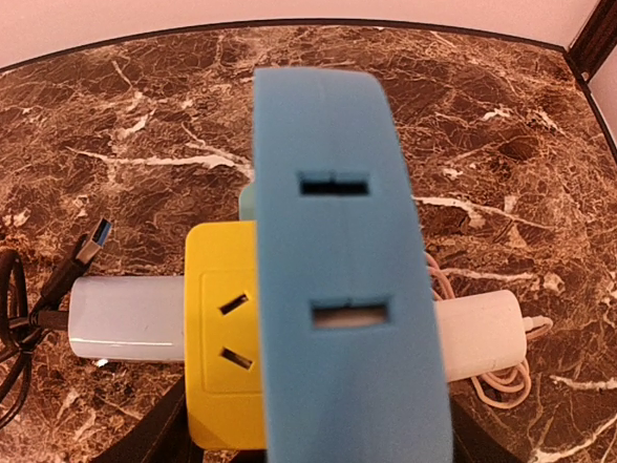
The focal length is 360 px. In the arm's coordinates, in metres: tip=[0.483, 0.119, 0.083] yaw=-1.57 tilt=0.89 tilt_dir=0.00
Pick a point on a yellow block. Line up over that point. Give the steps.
Yellow block: pixel (225, 402)
Spot straight below the gripper: (308, 394)
Error right in the image ≈ -0.019 m
Error up in the image ≈ -0.001 m
Image right, in the arm's axes = (cos(yaw), sin(yaw)) = (cos(-1.57), sin(-1.57)) = (0.001, -1.000)
Image up, in the arm's axes = (-sin(yaw), cos(yaw)) = (1.000, 0.001)
Move = error right * image right + error up * image up = -0.019 * (0.001, -1.000) + (-0.001) * (1.000, 0.001) = (-0.001, 0.019) m
Target = tip + move = (0.483, 0.119) + (-0.001, 0.019) = (0.482, 0.138) m
Distance to move = sqrt((-0.001)^2 + 0.019^2) = 0.019 m
Lined up already (within 0.02 m)? 0.019 < 0.02, so yes
